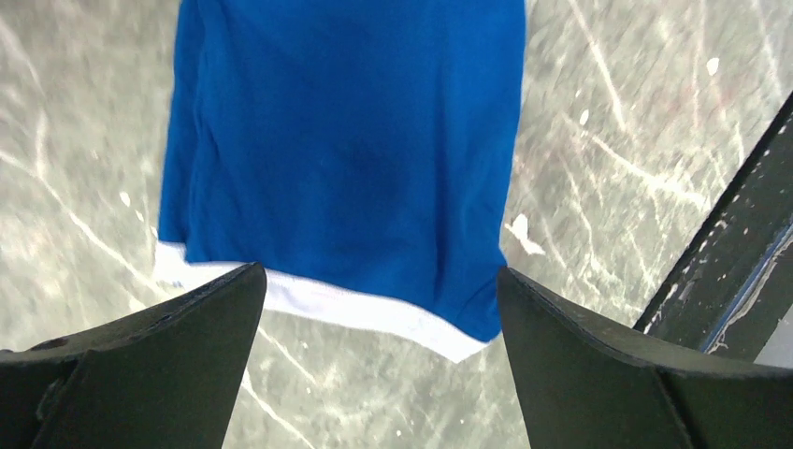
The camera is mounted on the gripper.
The axial distance from the jaws to the blue fabric at pixel 345,108 is 9 centimetres.
In the photo, the blue fabric at pixel 345,108 is found to the left of the gripper.
